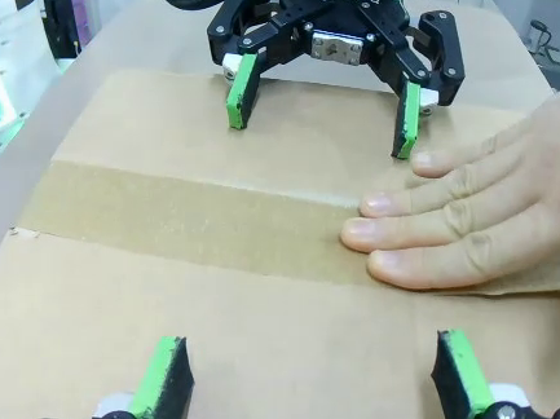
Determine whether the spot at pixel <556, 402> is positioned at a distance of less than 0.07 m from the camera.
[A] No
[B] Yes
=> A
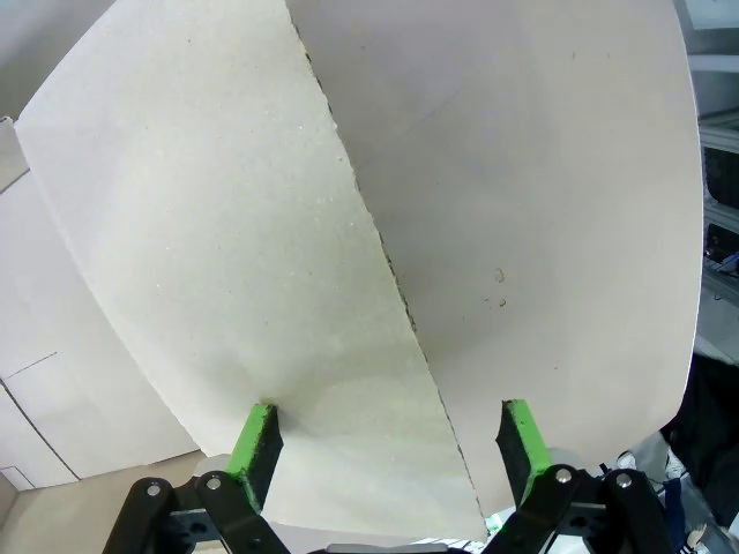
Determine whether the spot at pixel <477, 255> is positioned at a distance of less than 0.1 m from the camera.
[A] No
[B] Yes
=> A
